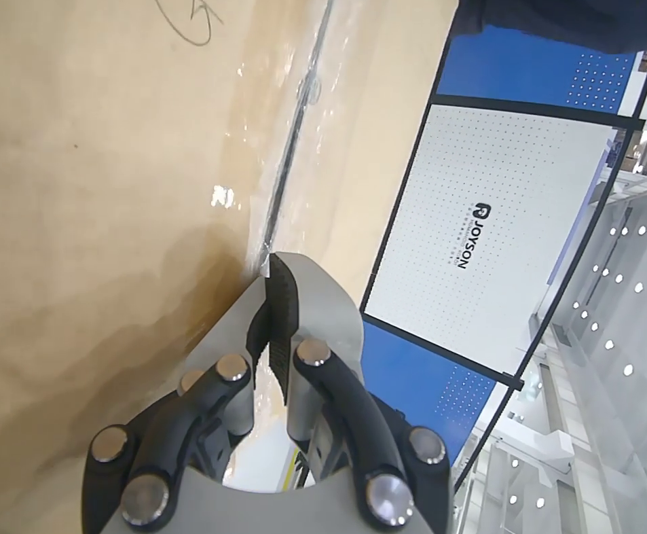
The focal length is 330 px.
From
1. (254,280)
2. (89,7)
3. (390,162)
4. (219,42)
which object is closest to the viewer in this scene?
(89,7)

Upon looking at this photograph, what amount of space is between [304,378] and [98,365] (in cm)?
5.2

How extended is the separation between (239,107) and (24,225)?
59 millimetres

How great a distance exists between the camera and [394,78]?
0.163 m

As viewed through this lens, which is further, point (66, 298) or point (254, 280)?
point (254, 280)

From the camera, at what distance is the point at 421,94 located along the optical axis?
198 millimetres

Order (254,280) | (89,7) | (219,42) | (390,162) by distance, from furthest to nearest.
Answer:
(390,162), (254,280), (219,42), (89,7)

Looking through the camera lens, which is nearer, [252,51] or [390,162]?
[252,51]

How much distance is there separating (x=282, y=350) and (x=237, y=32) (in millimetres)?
89

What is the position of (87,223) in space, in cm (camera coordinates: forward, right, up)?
(6.3, -5.0, 0.9)

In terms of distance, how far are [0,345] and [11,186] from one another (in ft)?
0.105

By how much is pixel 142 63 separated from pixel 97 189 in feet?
0.090

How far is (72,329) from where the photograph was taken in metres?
0.068

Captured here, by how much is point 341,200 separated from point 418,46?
0.094m

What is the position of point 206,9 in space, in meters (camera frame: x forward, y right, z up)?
(0.067, -0.026, 0.057)

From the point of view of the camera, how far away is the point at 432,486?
2.55 inches

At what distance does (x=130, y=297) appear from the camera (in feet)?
0.258

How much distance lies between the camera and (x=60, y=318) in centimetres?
6.5

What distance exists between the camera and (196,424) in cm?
6.7

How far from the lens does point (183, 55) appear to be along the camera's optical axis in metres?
0.067

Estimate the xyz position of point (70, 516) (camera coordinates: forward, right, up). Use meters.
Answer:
(0.083, -0.072, -0.073)

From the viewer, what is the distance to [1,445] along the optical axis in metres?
0.061

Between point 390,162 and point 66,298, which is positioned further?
point 390,162
